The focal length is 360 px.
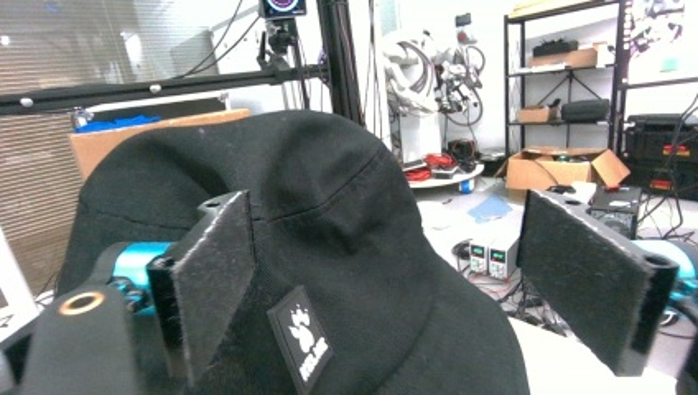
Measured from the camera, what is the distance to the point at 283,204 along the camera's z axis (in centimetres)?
16.2

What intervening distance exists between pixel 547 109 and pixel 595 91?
14.10 inches

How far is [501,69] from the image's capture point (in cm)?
307.4

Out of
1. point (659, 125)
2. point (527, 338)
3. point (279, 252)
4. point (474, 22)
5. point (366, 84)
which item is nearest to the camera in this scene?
point (279, 252)

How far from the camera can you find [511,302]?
1471 mm

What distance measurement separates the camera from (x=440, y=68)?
3.08m

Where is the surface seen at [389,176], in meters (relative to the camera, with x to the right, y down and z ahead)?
(0.023, -0.011, 0.204)

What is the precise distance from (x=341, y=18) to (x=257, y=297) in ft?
4.11

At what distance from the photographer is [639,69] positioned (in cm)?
129.6

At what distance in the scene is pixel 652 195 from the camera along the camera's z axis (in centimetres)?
227.6

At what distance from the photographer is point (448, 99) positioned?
9.361 ft

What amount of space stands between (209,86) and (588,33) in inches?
111.87

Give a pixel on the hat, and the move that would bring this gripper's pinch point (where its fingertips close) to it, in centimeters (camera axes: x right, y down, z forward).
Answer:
(330, 204), offset (-1.8, -0.3, 6.5)

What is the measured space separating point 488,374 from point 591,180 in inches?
97.20

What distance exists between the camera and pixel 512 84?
10.182ft

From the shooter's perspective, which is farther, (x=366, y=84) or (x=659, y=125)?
(x=659, y=125)

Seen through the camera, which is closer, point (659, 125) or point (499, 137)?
point (659, 125)

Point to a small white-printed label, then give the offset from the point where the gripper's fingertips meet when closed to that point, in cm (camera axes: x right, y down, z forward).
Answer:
(300,338), offset (-2.7, 4.7, 2.2)

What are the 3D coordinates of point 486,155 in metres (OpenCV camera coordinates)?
(1.241, -0.373, 3.224)
